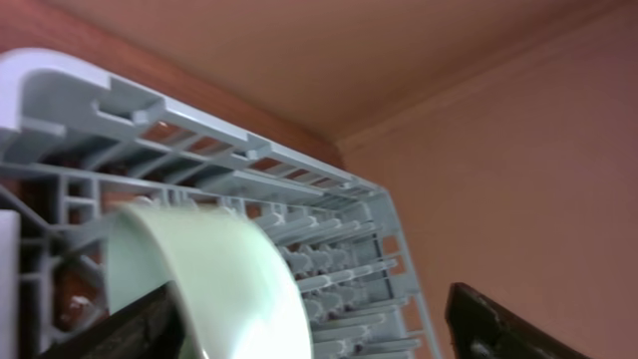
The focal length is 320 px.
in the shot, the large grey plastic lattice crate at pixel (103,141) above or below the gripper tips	above
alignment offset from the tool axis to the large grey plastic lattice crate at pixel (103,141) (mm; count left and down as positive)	(+123, -14)
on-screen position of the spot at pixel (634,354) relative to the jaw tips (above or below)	below
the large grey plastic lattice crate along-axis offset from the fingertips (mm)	104
